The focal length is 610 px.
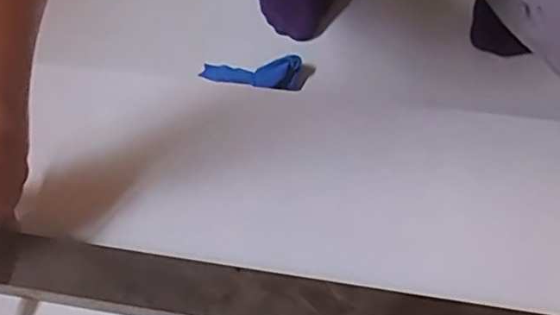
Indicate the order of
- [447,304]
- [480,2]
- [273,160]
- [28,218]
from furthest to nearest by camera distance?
[480,2] > [273,160] > [28,218] > [447,304]

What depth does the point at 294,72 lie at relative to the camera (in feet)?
2.42

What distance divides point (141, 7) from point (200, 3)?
84mm

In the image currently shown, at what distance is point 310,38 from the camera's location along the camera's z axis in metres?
0.80

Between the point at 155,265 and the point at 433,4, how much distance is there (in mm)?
536

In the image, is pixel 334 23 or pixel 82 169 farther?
pixel 334 23

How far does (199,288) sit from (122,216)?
0.444ft

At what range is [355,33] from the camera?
2.670ft

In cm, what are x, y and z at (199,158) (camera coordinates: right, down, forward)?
(-9.1, 0.1, 68.1)

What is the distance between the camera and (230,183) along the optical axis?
68.7 centimetres

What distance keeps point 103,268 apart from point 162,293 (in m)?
0.06

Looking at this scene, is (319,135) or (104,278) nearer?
(104,278)

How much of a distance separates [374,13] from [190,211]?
0.38 m

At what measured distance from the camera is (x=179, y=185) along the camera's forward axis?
2.179 feet

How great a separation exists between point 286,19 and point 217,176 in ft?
0.83

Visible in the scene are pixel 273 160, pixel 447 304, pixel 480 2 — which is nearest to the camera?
pixel 447 304

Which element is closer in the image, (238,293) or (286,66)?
(238,293)

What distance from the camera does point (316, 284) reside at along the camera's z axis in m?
0.55

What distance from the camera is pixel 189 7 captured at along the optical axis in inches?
32.96

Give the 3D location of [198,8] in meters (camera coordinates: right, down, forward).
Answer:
(-0.115, -0.210, 0.836)

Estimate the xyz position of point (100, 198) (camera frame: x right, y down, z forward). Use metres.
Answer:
(-0.187, 0.043, 0.628)

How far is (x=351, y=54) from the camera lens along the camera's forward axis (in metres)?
0.80

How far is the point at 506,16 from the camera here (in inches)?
27.09
